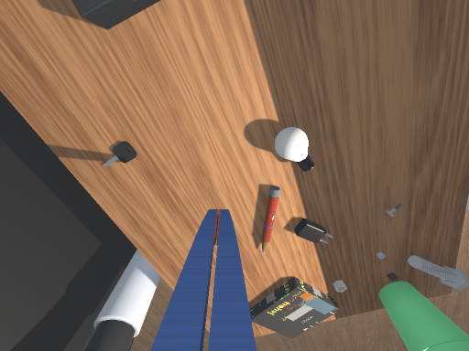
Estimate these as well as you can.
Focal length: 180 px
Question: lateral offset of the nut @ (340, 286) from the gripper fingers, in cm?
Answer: Right by 21 cm.

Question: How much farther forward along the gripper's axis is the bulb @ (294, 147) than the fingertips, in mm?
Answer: 51 mm.

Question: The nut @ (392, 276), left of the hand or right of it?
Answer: Right.

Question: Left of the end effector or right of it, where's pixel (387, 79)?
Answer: Right.

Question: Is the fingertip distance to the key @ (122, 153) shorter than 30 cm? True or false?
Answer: True.

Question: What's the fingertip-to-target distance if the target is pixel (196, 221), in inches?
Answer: 5 in.

